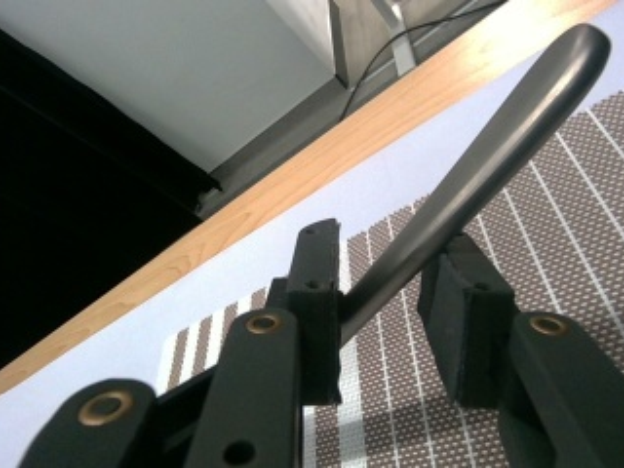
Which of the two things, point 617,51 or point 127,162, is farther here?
point 127,162

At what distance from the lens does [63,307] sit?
4.867 feet

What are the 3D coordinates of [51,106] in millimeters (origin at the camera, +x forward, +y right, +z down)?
(1587, -930, -459)

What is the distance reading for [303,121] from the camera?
1.795 meters

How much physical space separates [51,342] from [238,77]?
1.392 metres

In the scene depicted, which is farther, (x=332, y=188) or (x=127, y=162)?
(x=127, y=162)

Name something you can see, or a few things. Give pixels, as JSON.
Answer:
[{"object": "utensil", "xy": [506, 127]}]

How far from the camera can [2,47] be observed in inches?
59.73

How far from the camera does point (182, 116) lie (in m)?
1.806

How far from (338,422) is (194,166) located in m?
1.933

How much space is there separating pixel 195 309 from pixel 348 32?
1954 millimetres

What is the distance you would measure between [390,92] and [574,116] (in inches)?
5.90

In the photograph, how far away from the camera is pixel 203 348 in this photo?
24.8 centimetres

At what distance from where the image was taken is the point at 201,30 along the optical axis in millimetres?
1557

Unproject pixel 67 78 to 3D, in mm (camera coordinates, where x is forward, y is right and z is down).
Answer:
(1640, -907, -578)

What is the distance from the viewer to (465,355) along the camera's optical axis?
0.247 ft

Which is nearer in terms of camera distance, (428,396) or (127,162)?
(428,396)

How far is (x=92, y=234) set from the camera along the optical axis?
4.915 feet
